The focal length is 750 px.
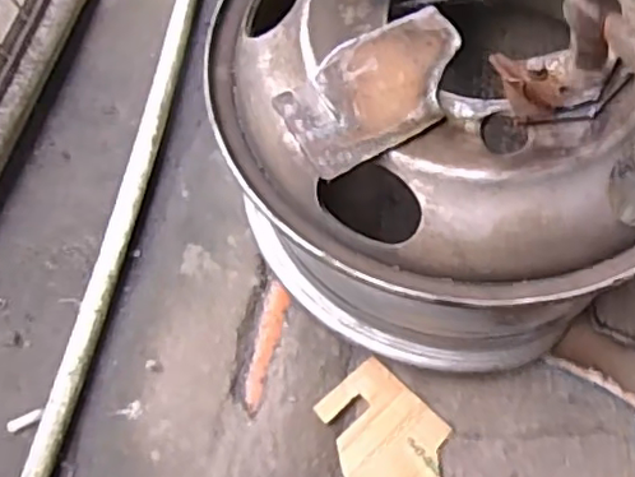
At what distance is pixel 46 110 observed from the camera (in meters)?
0.85

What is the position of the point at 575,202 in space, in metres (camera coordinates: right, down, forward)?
(0.179, -0.025, 0.499)

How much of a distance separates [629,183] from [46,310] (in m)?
0.55

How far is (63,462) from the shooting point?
687mm

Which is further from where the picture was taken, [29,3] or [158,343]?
[29,3]

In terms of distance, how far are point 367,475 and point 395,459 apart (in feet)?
0.09

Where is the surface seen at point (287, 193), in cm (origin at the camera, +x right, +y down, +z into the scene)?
(-2.0, -3.4, 55.5)

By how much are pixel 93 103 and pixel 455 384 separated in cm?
49.7

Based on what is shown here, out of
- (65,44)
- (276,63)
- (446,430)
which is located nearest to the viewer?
(276,63)

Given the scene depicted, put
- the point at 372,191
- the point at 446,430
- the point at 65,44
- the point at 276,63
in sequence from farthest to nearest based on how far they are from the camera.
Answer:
the point at 65,44 > the point at 372,191 > the point at 446,430 > the point at 276,63

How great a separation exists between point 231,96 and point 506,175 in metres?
0.23

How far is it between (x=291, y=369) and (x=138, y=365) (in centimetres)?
13.5

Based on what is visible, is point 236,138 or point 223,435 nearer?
point 236,138

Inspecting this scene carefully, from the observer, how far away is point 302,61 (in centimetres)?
56.7

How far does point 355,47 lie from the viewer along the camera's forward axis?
55.5cm

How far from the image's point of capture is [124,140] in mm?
811

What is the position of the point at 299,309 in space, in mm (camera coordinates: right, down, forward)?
(-15, 64, 705)

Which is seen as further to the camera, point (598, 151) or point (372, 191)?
point (372, 191)

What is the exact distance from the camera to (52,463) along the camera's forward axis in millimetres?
682

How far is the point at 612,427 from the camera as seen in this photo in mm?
633

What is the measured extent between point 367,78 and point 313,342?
0.857 feet

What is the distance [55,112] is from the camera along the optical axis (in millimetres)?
854

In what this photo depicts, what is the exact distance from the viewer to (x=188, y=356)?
68.5 centimetres
